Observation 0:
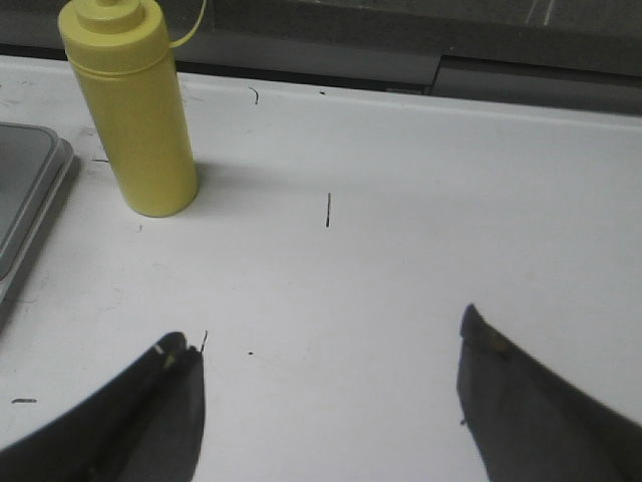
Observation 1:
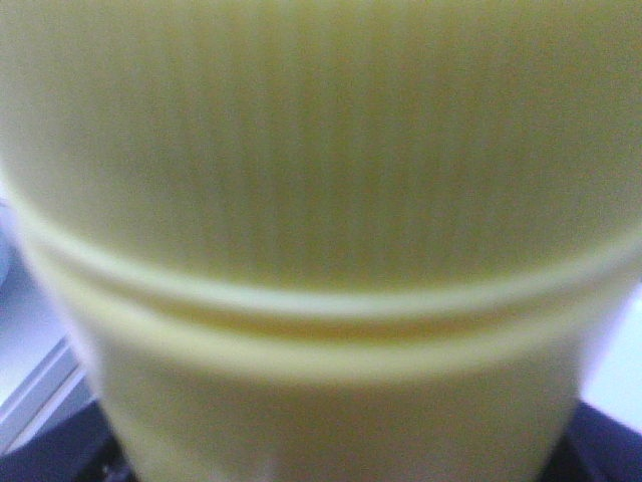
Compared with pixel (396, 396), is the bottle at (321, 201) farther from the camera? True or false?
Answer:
true
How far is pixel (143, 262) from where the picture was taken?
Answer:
about 16.3 centimeters
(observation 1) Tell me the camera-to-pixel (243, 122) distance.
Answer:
about 13.1 centimeters
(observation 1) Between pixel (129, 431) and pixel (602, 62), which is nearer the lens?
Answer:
pixel (129, 431)
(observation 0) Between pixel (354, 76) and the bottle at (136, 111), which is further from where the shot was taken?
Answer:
pixel (354, 76)
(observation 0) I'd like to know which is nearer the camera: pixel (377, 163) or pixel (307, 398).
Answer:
pixel (307, 398)
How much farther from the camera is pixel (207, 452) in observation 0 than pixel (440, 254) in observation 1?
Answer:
14.9 centimeters
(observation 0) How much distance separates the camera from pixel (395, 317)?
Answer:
about 37.6 centimeters
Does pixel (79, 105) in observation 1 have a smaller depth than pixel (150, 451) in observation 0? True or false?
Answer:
false
